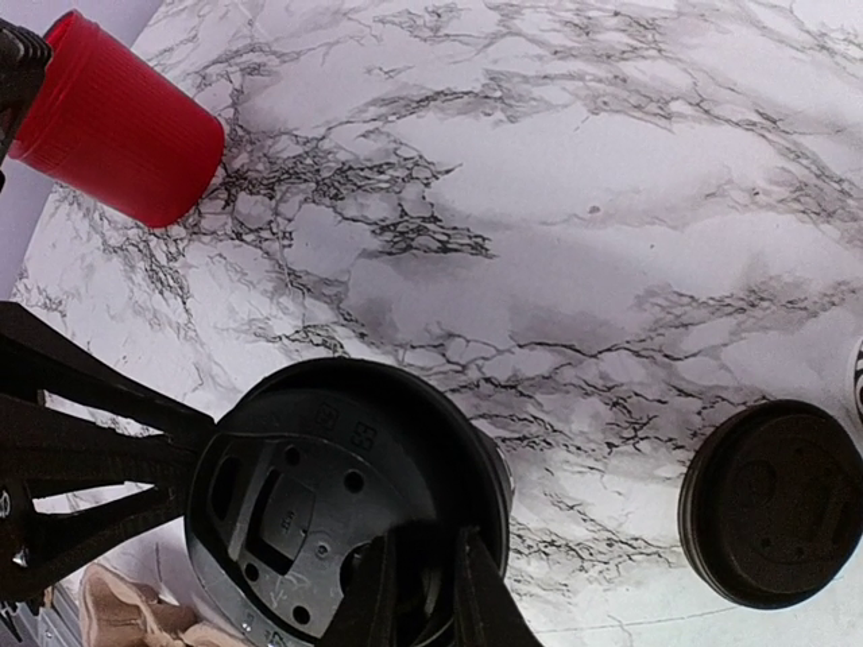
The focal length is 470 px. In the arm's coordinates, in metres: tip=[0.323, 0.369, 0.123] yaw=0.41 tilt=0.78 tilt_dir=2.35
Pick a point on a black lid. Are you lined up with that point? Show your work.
Black lid: at (771, 495)
Spot straight below the gripper: (425, 555)
Error right in the picture ≈ 0.112 m
Error up in the picture ≈ -0.006 m, ignoring height (the point only appears above the landing spot because of the viewpoint)
Picture right, in the arm's axes = (cos(yaw), sin(yaw)) = (cos(0.41), sin(0.41)) = (0.917, 0.399)
Picture up, in the arm's axes = (-sin(yaw), cos(yaw)) = (-0.399, 0.917)
Move = error right * picture right + error up * picture up = 0.112 * (0.917, 0.399) + (-0.006) * (-0.399, 0.917) = (0.105, 0.039) m
New position = tip + move = (0.323, 0.369) + (0.105, 0.039) = (0.428, 0.408) m
Length of the move = sqrt(0.105^2 + 0.039^2) = 0.112 m
Lined up (within 0.02 m)? 0.112 >= 0.02, so no
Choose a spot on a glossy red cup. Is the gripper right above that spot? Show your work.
Glossy red cup: at (109, 128)
Spot straight below the gripper: (425, 555)
Error right in the picture ≈ -0.212 m
Error up in the picture ≈ 0.201 m
Picture right, in the arm's axes = (cos(yaw), sin(yaw)) = (cos(0.41), sin(0.41)) = (0.917, 0.399)
Picture up, in the arm's axes = (-sin(yaw), cos(yaw)) = (-0.399, 0.917)
Move = error right * picture right + error up * picture up = -0.212 * (0.917, 0.399) + 0.201 * (-0.399, 0.917) = (-0.275, 0.100) m
New position = tip + move = (0.323, 0.369) + (-0.275, 0.100) = (0.048, 0.469) m
Length of the move = sqrt((-0.275)^2 + 0.100^2) = 0.293 m
Lined up (within 0.02 m)? 0.293 >= 0.02, so no
